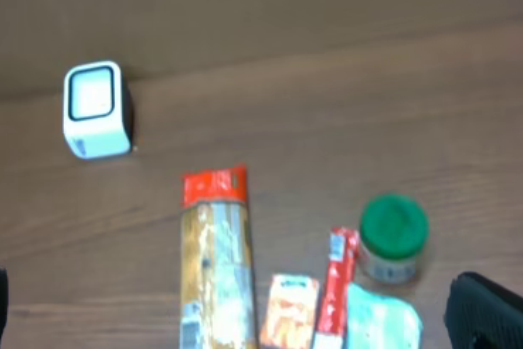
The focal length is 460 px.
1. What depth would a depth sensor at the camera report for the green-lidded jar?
462 millimetres.
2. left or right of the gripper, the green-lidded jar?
Right.
